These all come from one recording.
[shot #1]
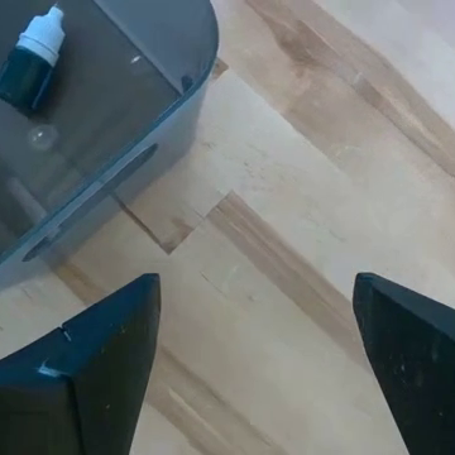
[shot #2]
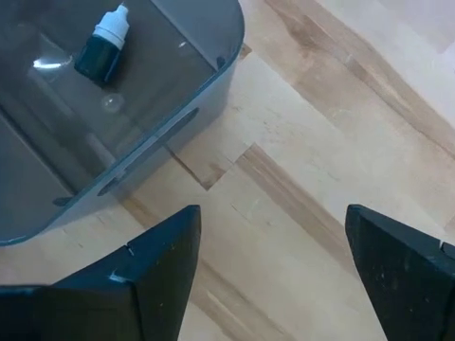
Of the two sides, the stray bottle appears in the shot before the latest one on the left.
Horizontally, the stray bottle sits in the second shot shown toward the left.
